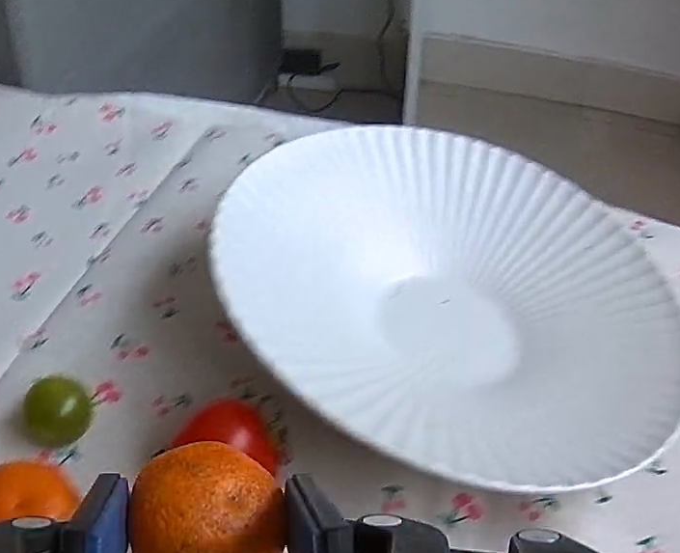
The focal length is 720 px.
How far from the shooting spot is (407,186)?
1.155 ft

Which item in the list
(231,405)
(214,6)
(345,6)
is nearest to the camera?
(231,405)

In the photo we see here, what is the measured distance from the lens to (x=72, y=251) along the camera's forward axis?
1.145 feet

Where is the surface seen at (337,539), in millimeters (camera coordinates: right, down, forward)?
(0, 39, 103)

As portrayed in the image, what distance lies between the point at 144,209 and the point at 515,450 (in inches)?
9.24

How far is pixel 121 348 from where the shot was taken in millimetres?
298

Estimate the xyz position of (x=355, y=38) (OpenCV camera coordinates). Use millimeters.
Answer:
(38, -428, 1250)

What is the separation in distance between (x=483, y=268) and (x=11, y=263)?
0.23 metres

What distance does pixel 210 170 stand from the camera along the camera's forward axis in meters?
0.41

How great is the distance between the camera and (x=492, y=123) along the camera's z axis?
48.16 inches

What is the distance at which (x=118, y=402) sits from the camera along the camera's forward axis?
0.27 metres

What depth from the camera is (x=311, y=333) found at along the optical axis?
0.899 ft

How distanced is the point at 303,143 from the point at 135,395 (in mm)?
140

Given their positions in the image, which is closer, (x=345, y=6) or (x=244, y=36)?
(x=244, y=36)

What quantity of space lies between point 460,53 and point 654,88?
38.6cm

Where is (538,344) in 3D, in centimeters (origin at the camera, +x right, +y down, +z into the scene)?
(9.0, 2.9, 31.3)

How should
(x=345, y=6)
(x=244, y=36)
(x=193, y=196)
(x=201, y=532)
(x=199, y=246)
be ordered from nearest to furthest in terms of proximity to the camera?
1. (x=201, y=532)
2. (x=199, y=246)
3. (x=193, y=196)
4. (x=244, y=36)
5. (x=345, y=6)

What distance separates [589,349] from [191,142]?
267 mm

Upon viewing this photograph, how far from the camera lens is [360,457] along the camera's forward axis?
262 millimetres

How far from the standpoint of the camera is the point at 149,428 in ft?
0.87

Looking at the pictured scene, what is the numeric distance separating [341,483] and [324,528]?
150 mm

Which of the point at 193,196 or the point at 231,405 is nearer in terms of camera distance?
the point at 231,405

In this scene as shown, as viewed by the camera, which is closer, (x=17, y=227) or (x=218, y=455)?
(x=218, y=455)
